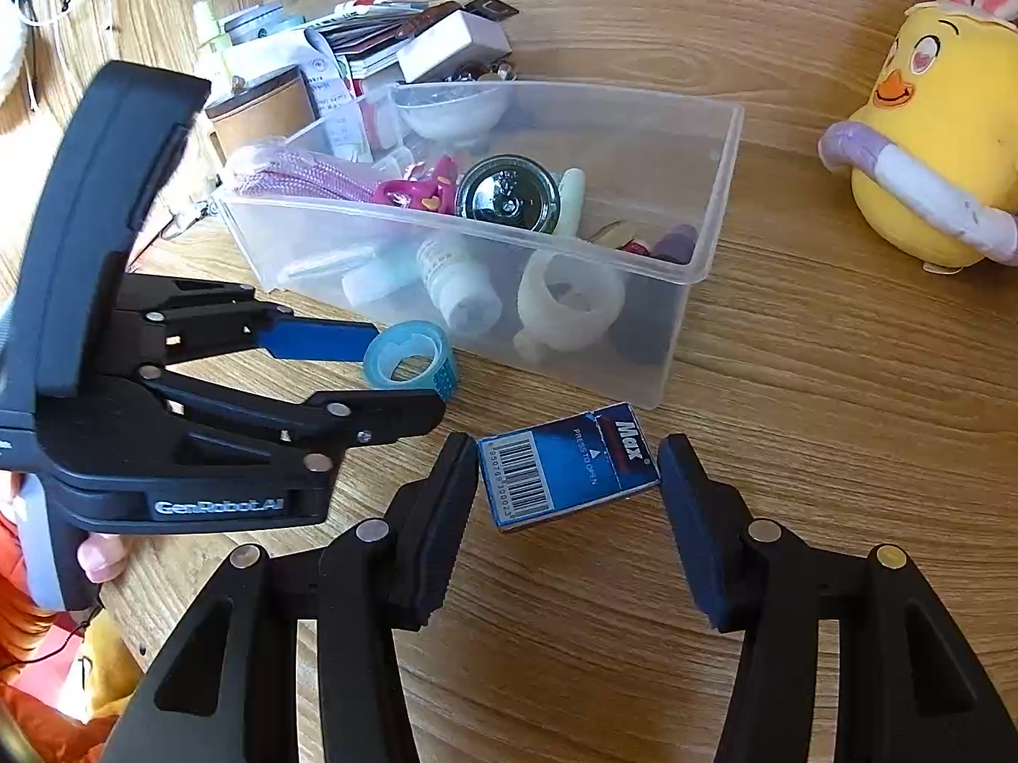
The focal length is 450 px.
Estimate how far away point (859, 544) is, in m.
0.122
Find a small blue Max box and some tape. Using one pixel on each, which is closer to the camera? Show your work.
Small blue Max box: pixel (566, 465), depth ≈ 11.7 cm
Tape: pixel (411, 359), depth ≈ 19.6 cm
Comparison: 11.7 < 19.6
Answer: small blue Max box
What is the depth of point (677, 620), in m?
0.115
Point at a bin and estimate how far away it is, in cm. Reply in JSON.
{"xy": [718, 204], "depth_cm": 13.4}
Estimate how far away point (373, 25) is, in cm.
27.9
